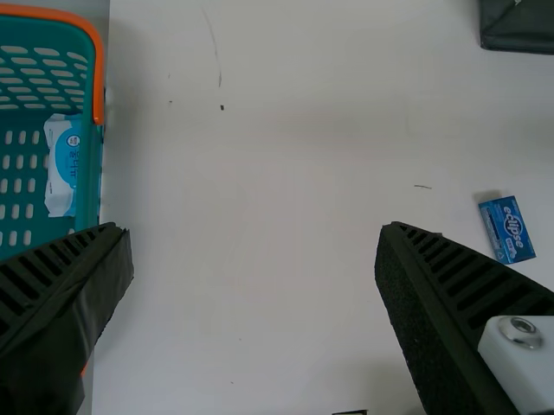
- What's the camera depth reading for the basket located at (50, 47)?
a) 0.690 m b) 0.196 m c) 0.368 m d) 0.105 m
- c) 0.368 m
- How much distance lies between the blue-and-white packet located at (62, 129) and the basket located at (50, 47), point to point?
a) 0.117 m b) 0.066 m c) 0.021 m d) 0.037 m
- a) 0.117 m
- which of the small blue box located at (508, 235) and the blue-and-white packet located at (62, 129) does the camera see from farther away
a) the blue-and-white packet b) the small blue box
- a) the blue-and-white packet
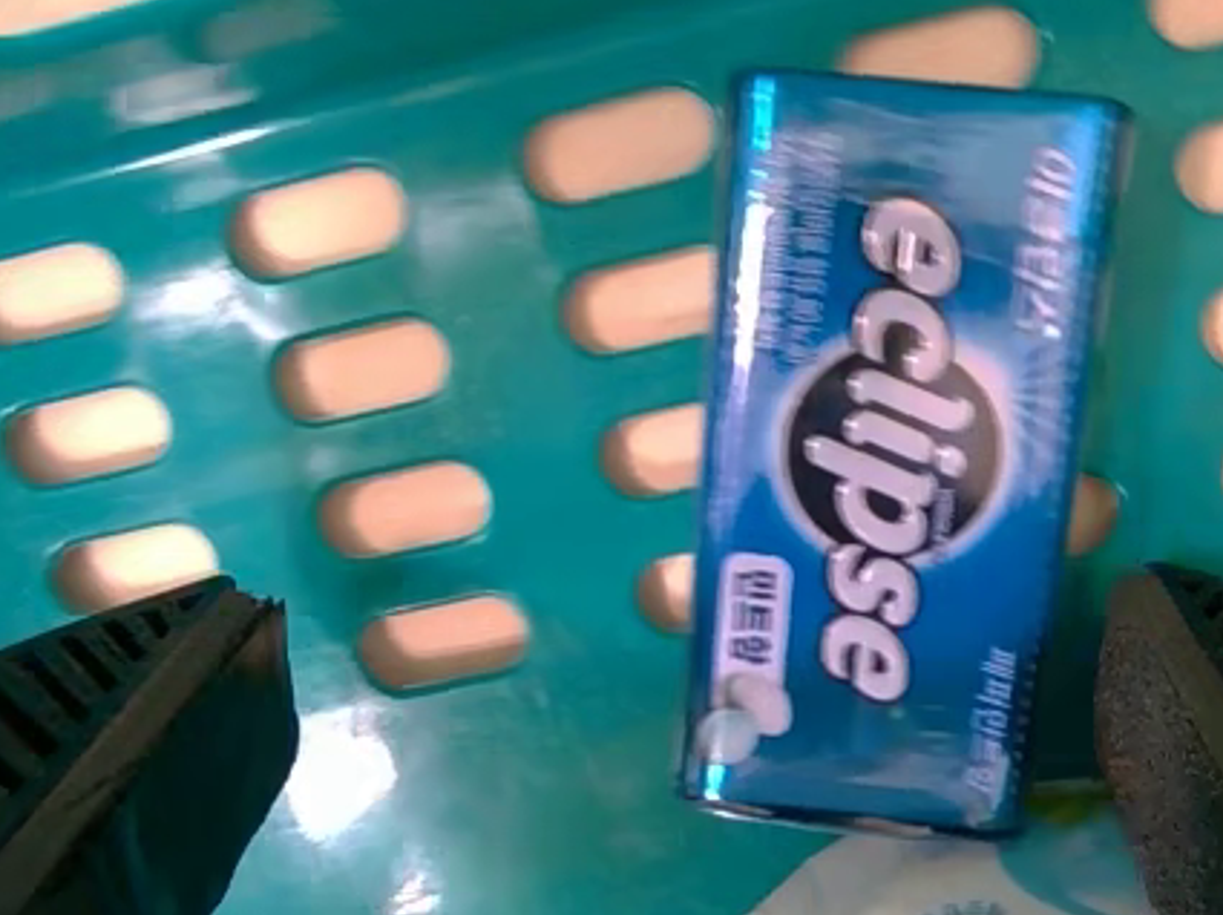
- What's the camera depth reading for the small blue box located at (916, 222)?
a) 0.238 m b) 0.109 m
- b) 0.109 m
